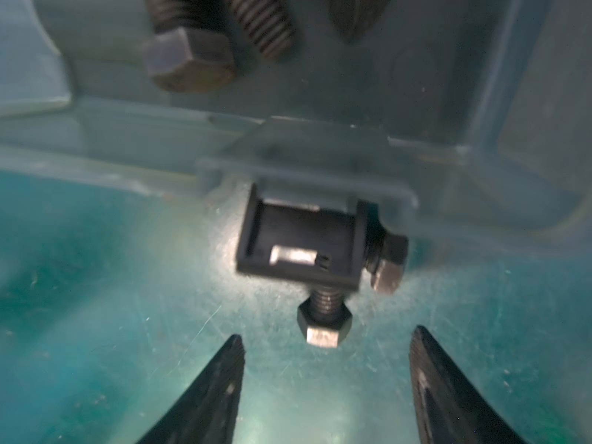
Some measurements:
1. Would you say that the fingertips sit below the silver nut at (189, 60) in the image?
Yes
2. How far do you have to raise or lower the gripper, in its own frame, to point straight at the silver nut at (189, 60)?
Up 92mm
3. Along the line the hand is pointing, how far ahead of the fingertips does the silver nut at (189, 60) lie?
Approximately 12mm
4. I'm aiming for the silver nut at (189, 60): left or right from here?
Left
